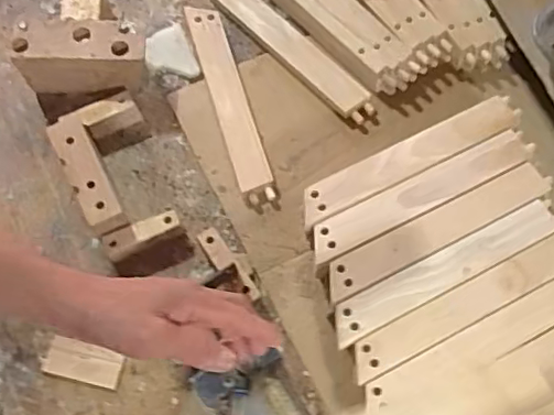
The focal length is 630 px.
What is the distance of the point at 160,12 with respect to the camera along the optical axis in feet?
2.977

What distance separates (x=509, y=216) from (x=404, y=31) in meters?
0.300

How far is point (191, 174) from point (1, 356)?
311mm

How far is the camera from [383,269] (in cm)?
67.1

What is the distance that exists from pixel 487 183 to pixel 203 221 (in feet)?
1.155

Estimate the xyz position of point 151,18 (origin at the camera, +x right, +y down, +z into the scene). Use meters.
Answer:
(-0.165, -0.253, 0.908)

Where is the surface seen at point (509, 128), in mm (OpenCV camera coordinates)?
(276, -93, 727)

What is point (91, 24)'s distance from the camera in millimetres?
819

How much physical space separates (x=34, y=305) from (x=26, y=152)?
0.425 metres

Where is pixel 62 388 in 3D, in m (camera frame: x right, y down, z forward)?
(-0.247, 0.213, 0.745)

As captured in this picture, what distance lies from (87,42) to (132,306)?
0.451 m

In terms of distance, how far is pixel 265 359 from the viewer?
649 mm

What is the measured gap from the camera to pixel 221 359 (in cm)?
47.3

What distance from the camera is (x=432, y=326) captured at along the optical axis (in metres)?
0.647

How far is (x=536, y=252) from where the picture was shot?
67.3 centimetres

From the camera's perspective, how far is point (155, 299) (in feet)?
1.545

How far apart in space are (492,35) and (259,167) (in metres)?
0.362

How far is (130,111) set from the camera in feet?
2.800
